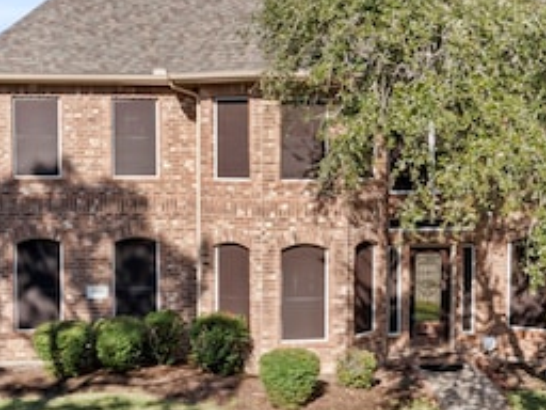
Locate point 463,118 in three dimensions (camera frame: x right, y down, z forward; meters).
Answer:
(2.23, -1.01, 9.71)

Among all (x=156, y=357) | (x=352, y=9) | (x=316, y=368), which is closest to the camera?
(x=352, y=9)

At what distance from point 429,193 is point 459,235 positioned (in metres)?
4.95

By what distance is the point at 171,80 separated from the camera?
15585mm

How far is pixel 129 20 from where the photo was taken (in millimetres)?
17587

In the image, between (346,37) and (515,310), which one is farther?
(515,310)

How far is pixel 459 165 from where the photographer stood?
969 cm

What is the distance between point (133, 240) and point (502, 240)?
7340 mm

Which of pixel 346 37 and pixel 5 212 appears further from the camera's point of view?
pixel 5 212

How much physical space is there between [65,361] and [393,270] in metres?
6.42

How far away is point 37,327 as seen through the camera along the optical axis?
1658cm

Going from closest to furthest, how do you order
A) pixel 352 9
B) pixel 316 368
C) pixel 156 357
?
pixel 352 9 → pixel 316 368 → pixel 156 357

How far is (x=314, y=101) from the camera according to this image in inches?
569

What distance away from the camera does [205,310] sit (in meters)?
16.1

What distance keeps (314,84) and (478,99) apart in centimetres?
324

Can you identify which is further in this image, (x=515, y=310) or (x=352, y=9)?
(x=515, y=310)

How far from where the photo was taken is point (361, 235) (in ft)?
51.0

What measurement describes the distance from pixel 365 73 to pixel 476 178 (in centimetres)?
294

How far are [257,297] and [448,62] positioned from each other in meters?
6.96

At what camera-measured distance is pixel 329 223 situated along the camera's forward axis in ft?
50.6

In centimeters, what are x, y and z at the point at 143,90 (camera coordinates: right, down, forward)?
(-252, -224, 1651)

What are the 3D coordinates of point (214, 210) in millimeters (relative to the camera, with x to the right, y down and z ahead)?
(-1109, 98, 15996)

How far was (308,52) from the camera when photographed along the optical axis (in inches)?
493
